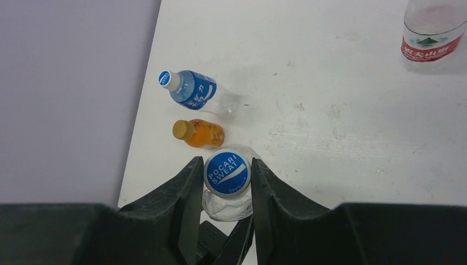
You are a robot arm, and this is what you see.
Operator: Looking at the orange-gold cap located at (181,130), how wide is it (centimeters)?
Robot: approximately 4.6 cm
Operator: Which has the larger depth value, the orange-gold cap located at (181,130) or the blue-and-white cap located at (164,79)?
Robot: the orange-gold cap
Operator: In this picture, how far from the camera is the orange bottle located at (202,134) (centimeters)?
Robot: approximately 50.8 cm
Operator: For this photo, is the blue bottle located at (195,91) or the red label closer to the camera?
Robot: the red label
